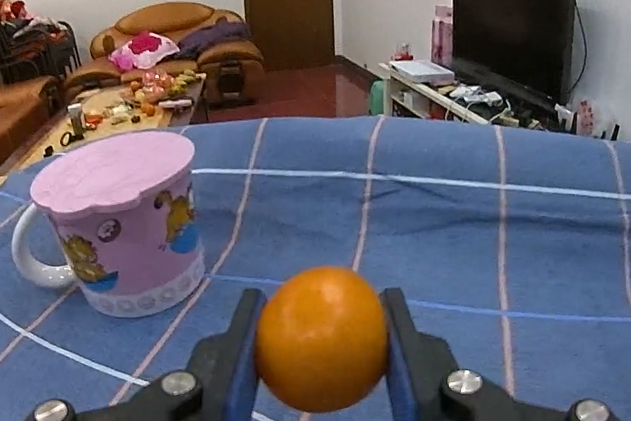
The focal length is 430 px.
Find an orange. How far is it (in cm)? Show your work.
Position in the image: (320, 332)
Edge pixels: (256, 339), (386, 339)
Size in the image = 386 - 256 = 130 px
Physical size: about 3.1 cm
Distance = focal length * physical size / size in the image = 430 * 3.1 / 130 = 10.3 cm
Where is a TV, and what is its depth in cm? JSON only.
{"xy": [515, 28], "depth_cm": 150.2}
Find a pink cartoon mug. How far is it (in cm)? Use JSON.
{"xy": [116, 199], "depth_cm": 19.1}
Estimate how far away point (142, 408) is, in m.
0.07
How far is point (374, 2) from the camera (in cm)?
324.2
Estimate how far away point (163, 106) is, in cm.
171.5
